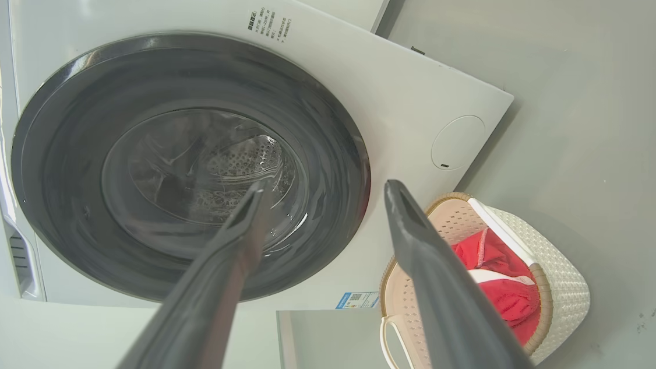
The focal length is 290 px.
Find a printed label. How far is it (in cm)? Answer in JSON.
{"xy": [267, 24], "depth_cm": 35.5}
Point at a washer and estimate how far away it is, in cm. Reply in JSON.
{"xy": [177, 87], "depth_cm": 35.2}
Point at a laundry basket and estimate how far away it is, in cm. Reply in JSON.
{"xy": [459, 215], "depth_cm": 46.1}
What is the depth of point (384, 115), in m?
0.455
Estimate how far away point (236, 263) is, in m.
0.079
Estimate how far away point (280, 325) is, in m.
1.427
